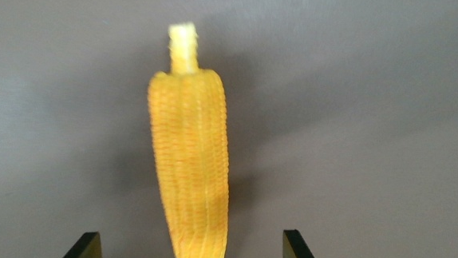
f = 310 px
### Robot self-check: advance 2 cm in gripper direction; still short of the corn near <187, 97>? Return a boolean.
True

